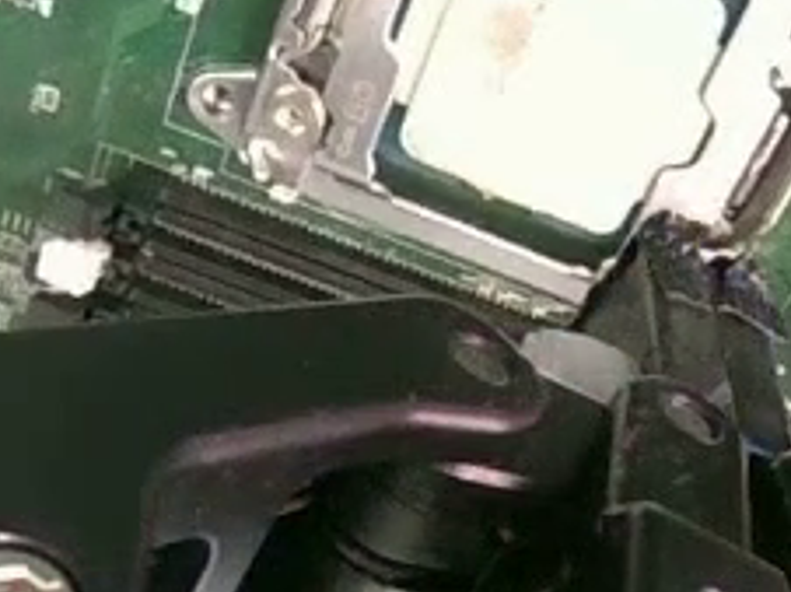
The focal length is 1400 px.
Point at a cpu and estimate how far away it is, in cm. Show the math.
Pixel: (558, 54)
Endpoints: (408, 18), (700, 135)
Apparent size = sqrt((700 - 408)**2 + (135 - 18)**2) = 315 px
Real size ~ 4.8 cm
Distance = focal length * real size / apparent size = 1400 * 4.8 / 315 = 21.3 cm
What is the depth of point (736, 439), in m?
0.12
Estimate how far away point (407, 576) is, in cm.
10.8
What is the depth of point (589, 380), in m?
0.13
